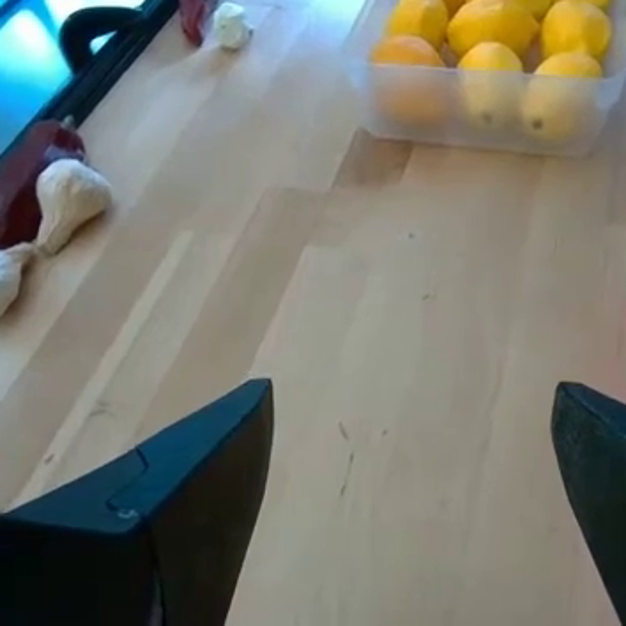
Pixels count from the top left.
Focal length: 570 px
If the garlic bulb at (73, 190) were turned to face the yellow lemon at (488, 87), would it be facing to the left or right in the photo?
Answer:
right
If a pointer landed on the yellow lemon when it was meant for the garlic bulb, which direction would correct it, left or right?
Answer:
left
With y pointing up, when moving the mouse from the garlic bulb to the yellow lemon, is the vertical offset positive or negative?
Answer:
positive
